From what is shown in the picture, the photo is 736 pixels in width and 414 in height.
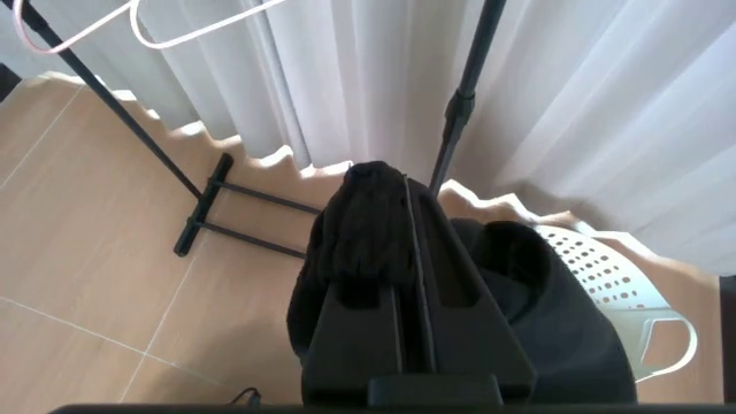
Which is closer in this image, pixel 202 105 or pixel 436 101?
pixel 436 101

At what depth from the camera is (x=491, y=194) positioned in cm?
124.1

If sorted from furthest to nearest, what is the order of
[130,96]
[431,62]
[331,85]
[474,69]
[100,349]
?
1. [130,96]
2. [100,349]
3. [331,85]
4. [431,62]
5. [474,69]

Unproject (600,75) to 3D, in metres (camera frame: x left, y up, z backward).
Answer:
(-0.442, 0.250, -0.705)

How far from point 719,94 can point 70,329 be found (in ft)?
5.775

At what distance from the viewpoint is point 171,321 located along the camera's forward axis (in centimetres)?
120.3

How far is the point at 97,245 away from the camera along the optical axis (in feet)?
4.281

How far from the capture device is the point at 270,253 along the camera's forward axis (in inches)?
50.88

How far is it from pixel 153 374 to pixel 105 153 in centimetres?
87.5

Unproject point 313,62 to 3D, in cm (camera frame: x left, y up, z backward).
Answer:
(12.9, 35.2, -91.0)

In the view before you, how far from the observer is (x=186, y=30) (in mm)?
931

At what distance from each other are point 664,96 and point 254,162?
123.1 centimetres

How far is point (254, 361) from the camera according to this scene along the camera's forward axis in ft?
3.783

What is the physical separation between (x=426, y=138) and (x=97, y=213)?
1.204m

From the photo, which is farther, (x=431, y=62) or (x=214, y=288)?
(x=214, y=288)

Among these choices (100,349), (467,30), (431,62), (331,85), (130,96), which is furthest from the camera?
(130,96)

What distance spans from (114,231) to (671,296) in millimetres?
1910

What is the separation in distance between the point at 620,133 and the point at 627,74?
0.574 feet

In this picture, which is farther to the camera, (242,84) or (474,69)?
(242,84)

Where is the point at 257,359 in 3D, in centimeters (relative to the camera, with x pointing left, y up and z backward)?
(33.9, -46.9, -115.6)

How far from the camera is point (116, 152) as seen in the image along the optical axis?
1464 mm

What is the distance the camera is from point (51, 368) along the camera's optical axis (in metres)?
1.143

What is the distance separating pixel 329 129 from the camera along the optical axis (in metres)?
1.172
